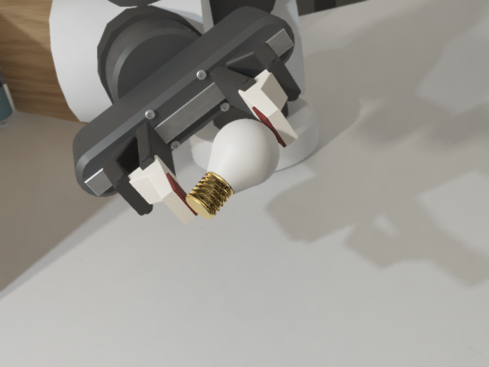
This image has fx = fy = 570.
**Report the depth value at the bulb at pixel column 235, row 165. Tell me briefly.**
About 22.0 centimetres.

**Can you tell how far the point at column 409, row 264 is from the camera? Answer in a sentence.**
It's 40.0 centimetres away.

**What is the depth separation between the point at column 241, row 64 and the point at column 69, row 24, the farther of the two? Tell me briefly.**
Around 11.2 centimetres deeper.

**Depth to the point at column 80, row 90, please. Tell me briefly.**
Around 41.3 centimetres.

**Which is closer to the camera if you compare the point at column 289, row 193 and the point at column 225, row 106? Answer in a sentence.**
The point at column 225, row 106 is in front.

